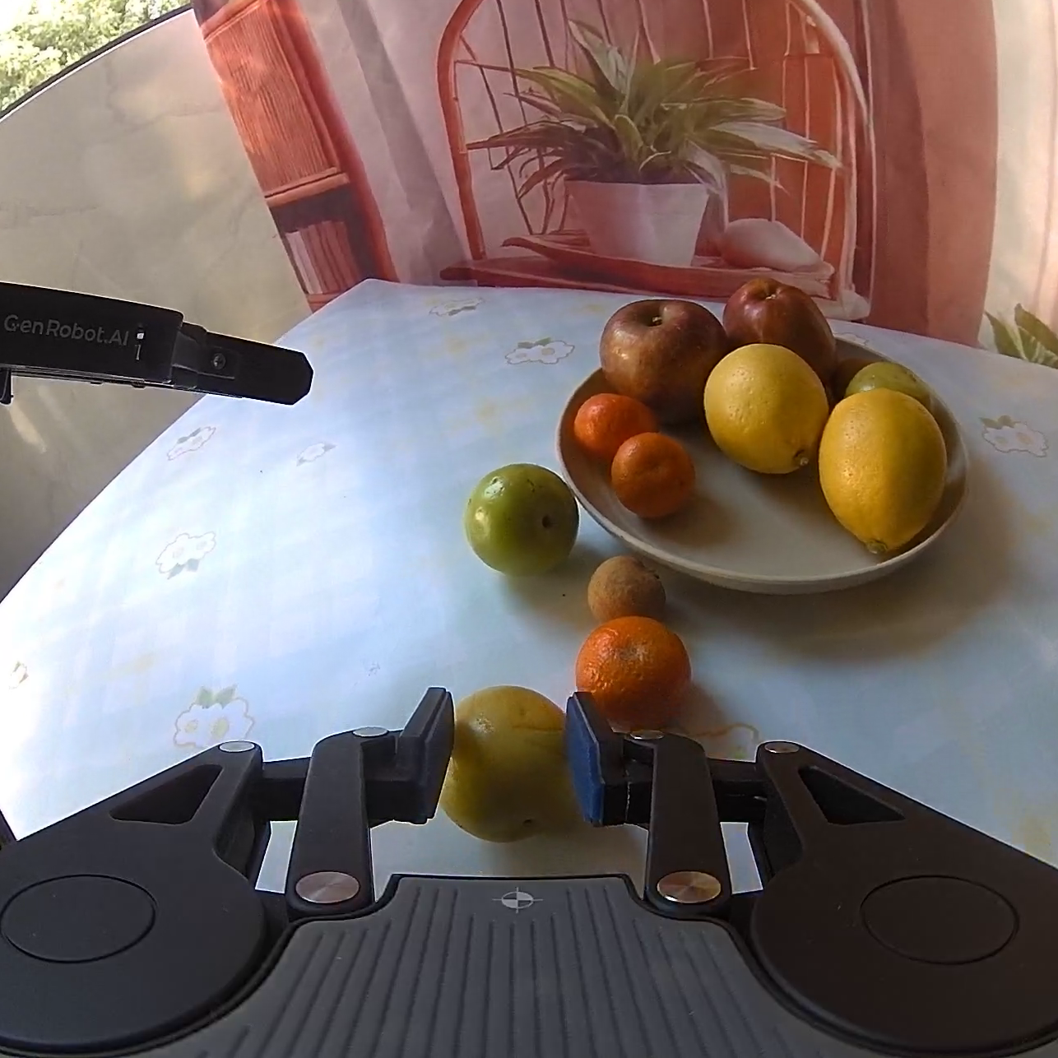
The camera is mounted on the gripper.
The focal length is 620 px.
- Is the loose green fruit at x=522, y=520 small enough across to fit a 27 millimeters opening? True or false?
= False
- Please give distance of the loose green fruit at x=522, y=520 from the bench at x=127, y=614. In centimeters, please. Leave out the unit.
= 25
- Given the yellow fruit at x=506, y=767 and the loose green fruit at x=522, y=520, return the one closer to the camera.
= yellow fruit
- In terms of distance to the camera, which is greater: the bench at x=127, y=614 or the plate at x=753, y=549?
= bench
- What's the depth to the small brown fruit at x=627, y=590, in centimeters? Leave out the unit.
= 22
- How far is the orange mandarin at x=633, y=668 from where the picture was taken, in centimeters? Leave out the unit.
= 19
